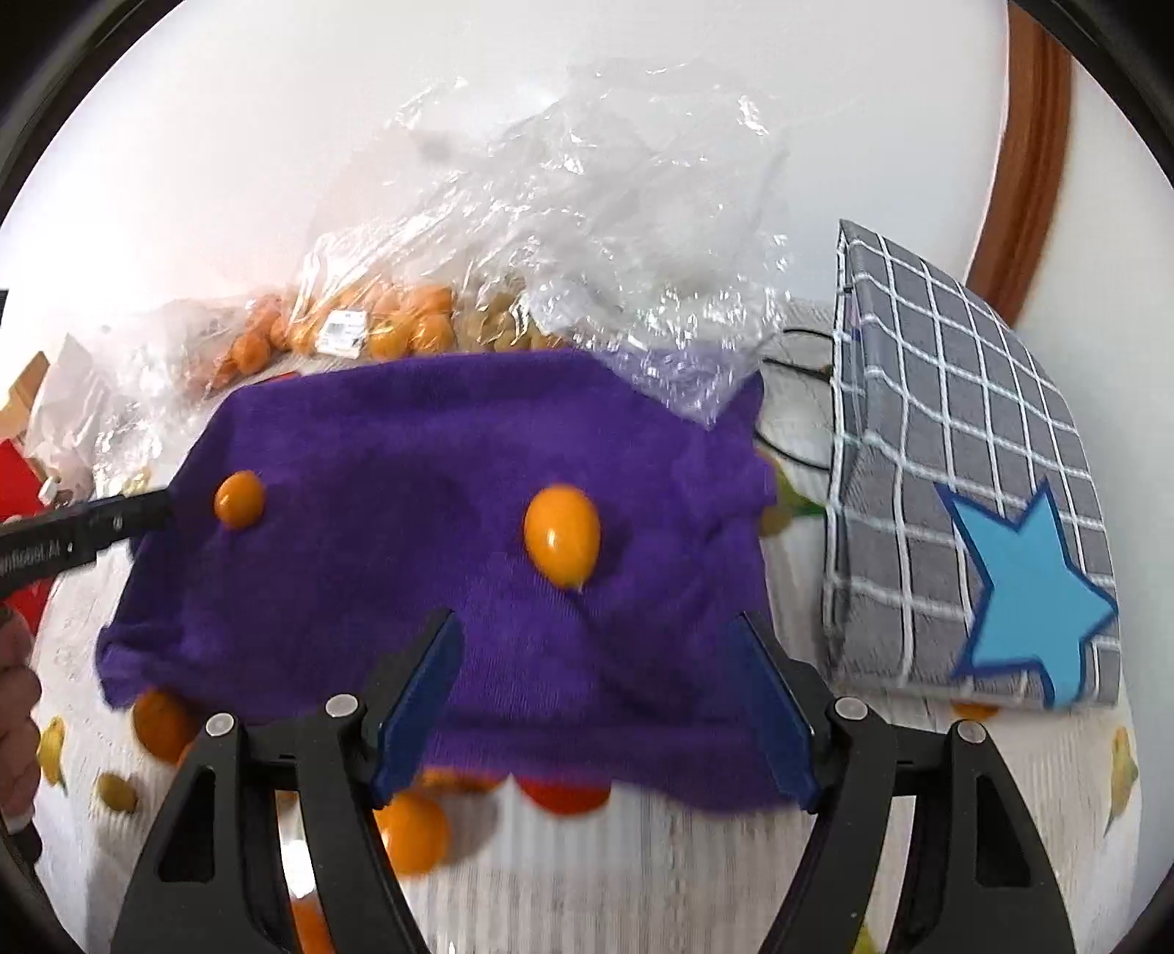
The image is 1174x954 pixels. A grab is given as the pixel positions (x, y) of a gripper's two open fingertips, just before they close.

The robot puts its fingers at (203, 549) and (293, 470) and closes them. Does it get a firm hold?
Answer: Yes

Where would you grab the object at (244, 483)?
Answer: [[224, 553], [266, 465]]

